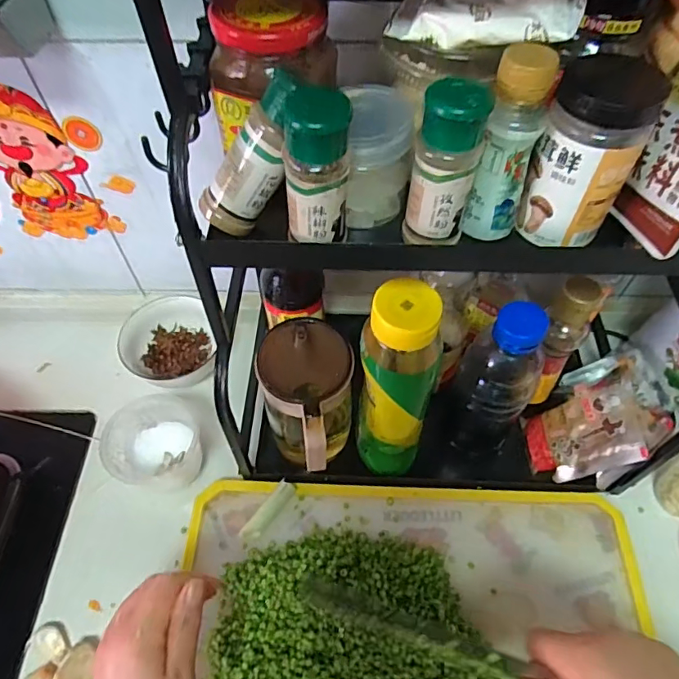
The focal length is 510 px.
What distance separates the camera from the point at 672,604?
0.50 m

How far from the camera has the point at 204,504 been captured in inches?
20.48

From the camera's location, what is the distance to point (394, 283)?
394mm

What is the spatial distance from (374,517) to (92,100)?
46.5 centimetres

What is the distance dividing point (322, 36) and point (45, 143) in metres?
0.30

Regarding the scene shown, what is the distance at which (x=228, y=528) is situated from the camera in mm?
510

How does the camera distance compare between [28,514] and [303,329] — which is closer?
[303,329]

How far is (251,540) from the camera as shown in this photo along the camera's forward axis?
498 mm

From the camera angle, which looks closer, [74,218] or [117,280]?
[74,218]

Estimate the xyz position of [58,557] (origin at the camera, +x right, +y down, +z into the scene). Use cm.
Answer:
(-28.4, 22.0, 51.3)

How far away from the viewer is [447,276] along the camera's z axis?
45.3 centimetres

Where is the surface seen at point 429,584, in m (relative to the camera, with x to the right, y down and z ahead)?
(0.083, 0.224, 0.465)

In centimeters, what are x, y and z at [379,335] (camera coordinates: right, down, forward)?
(3.0, -0.3, 38.8)

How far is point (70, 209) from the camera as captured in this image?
528 mm

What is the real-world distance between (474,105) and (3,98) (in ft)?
1.30

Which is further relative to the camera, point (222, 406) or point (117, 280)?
point (117, 280)

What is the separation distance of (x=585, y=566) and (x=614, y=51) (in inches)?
17.28

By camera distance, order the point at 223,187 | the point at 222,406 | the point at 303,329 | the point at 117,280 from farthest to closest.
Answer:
the point at 117,280, the point at 303,329, the point at 222,406, the point at 223,187

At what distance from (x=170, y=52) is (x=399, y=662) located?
476 millimetres

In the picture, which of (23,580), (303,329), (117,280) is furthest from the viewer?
(117,280)

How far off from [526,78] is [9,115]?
425 millimetres

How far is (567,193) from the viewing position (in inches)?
11.75

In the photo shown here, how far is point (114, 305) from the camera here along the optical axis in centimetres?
70.3
